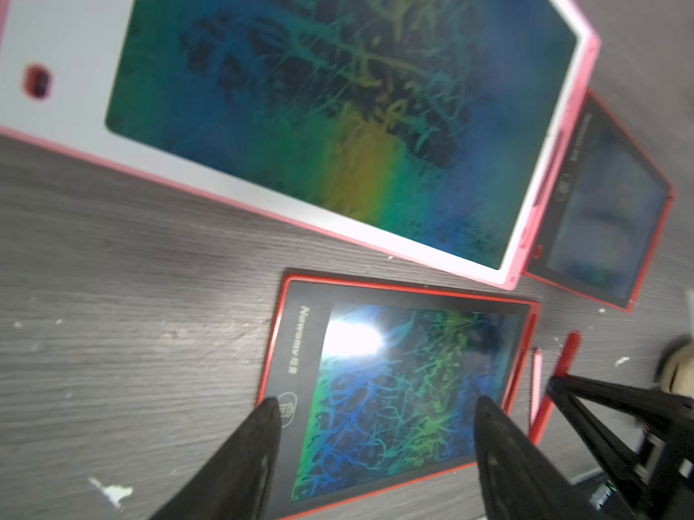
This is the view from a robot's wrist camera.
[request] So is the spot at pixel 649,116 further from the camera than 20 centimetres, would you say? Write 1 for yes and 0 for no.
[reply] 1
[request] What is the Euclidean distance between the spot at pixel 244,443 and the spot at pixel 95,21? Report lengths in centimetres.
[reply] 13.5 centimetres
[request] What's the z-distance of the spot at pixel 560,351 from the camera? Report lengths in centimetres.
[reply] 27.8 centimetres
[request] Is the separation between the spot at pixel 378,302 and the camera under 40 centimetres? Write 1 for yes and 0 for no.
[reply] 1
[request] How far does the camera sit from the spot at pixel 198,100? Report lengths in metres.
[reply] 0.118 metres
